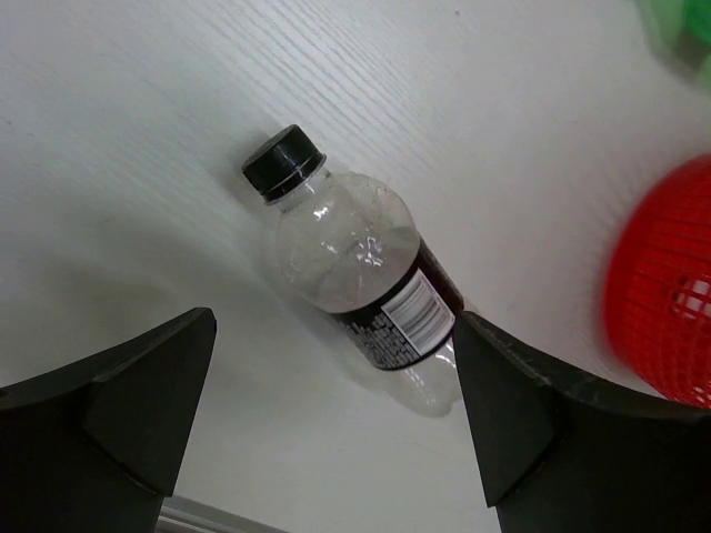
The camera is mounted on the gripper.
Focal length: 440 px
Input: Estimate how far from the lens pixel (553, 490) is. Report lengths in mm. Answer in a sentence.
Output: Its depth is about 76 mm.
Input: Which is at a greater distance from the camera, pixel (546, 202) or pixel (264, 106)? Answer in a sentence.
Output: The farther one is pixel (546, 202).
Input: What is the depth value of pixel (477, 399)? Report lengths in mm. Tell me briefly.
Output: Looks like 122 mm.
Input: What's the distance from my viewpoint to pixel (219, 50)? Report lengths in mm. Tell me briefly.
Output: 182 mm.
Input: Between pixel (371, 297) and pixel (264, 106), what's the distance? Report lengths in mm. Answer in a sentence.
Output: I get 98 mm.
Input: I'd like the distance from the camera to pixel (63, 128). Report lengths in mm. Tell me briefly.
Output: Around 173 mm.
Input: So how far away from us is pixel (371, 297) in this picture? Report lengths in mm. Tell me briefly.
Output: Close to 178 mm.
